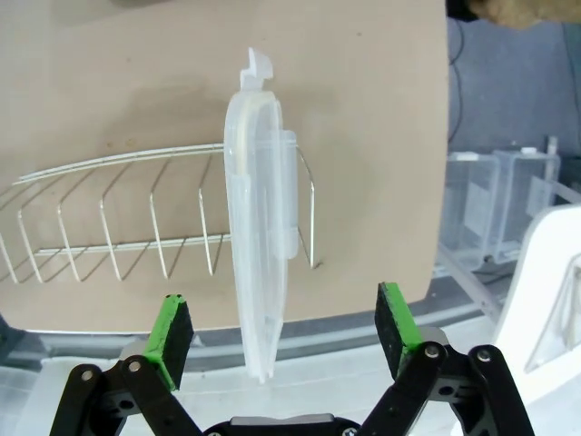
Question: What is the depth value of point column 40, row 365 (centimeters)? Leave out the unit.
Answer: 139.7

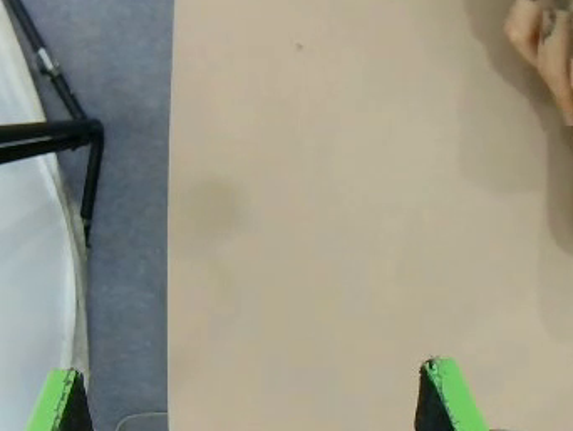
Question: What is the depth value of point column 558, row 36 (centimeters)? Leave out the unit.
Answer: 30.2

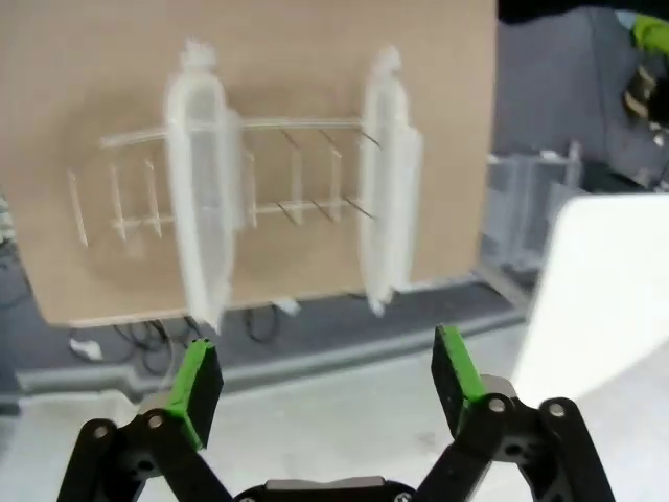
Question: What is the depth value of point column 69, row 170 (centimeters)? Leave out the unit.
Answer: 32.4

